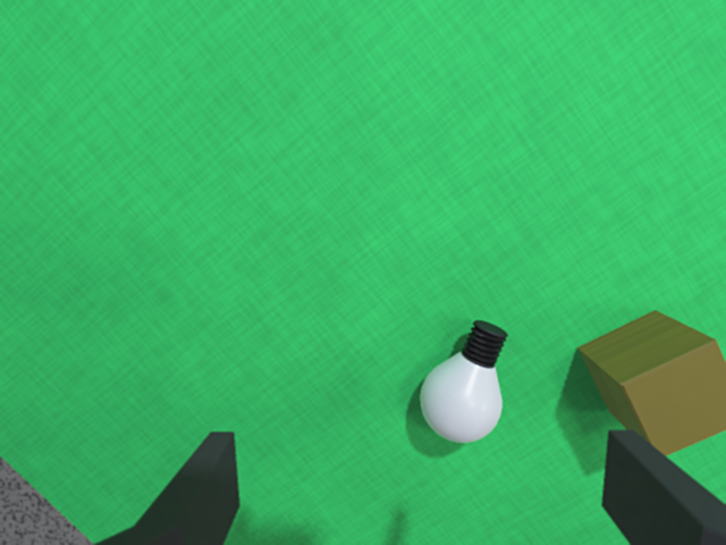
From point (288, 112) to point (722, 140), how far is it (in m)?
0.198

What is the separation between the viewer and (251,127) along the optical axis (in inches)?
7.95

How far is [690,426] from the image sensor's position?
18.3 centimetres

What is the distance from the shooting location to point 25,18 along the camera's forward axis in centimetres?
19.5

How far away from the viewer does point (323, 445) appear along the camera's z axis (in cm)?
23.8

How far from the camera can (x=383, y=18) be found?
190mm

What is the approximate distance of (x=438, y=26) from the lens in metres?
0.190

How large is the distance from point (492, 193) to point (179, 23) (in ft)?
0.531

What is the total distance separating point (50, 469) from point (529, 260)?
0.288 m

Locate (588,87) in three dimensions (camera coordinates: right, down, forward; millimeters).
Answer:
(101, -83, 193)

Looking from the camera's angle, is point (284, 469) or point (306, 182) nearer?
point (306, 182)

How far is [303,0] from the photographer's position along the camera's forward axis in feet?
0.621

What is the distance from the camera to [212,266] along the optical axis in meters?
0.217

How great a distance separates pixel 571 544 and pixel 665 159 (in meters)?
0.214

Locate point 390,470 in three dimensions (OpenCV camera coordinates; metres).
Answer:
(0.015, 0.110, 0.240)

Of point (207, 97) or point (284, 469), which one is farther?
point (284, 469)

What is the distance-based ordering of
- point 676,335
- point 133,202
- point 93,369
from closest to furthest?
point 676,335
point 133,202
point 93,369
